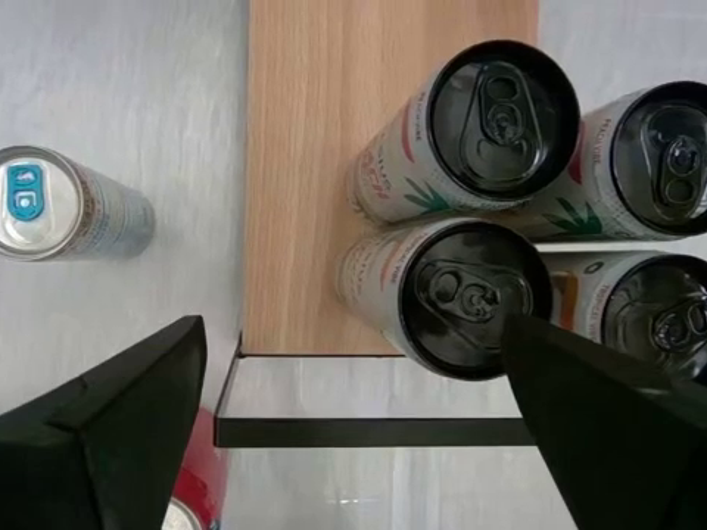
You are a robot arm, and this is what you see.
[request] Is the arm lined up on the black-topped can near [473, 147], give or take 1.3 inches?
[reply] No
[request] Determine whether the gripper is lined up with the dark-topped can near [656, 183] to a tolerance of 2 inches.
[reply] No
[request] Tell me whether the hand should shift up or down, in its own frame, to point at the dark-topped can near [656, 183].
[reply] Up
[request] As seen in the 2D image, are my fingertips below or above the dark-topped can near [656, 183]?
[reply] Below
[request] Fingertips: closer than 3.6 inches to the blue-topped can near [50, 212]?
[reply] No
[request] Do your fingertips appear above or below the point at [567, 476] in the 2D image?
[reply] Above
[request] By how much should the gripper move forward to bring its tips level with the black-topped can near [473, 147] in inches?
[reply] 2.7 inches
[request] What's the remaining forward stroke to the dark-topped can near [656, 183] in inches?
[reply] 2.8 inches
